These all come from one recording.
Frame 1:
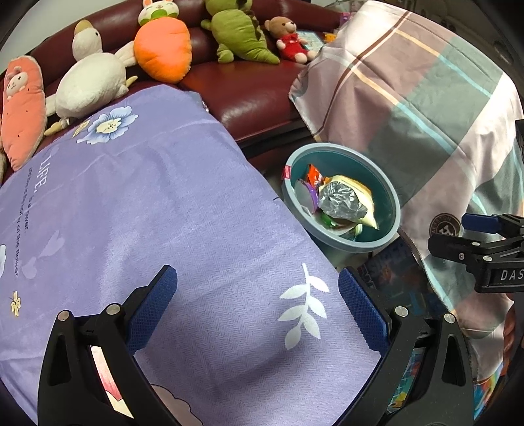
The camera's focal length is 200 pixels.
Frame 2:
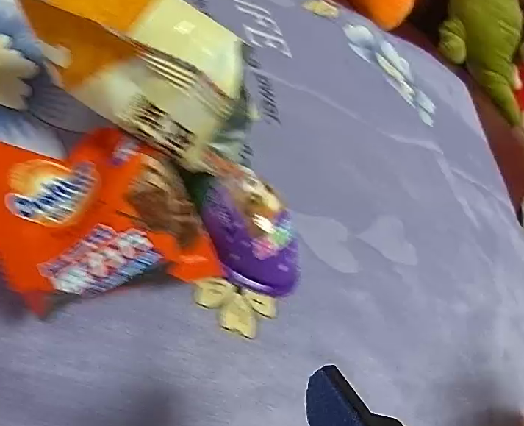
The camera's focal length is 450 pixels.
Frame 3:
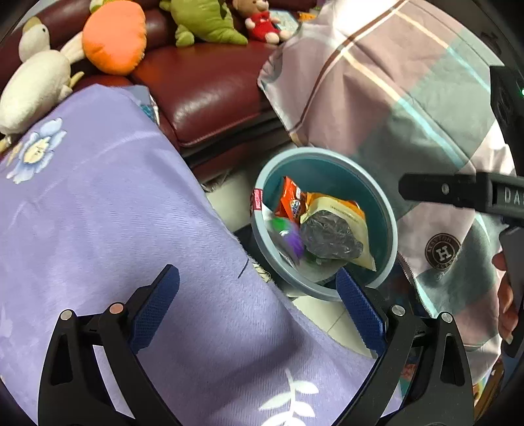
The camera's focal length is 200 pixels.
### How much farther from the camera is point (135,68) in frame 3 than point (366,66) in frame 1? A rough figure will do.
12 centimeters

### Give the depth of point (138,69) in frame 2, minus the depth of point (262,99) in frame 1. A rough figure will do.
-37 centimeters

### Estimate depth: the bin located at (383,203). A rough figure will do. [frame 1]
35 centimeters

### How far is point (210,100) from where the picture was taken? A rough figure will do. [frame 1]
49 centimeters

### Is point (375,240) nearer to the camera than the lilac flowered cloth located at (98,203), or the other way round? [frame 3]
the lilac flowered cloth located at (98,203)

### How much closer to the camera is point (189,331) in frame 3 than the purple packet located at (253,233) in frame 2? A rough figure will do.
7 centimeters

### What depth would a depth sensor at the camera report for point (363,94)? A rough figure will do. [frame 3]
27 centimeters

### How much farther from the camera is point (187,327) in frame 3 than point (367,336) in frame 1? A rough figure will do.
5 centimeters

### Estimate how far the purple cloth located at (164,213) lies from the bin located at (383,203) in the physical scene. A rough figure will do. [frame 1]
39 centimeters

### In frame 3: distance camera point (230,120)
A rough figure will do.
43 centimeters

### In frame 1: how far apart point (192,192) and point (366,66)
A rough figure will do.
46 centimeters

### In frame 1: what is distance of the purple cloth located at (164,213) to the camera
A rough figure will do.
20 centimeters

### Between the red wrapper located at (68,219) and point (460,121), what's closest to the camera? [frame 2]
the red wrapper located at (68,219)

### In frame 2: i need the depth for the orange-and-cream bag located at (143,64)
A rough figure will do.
15 centimeters

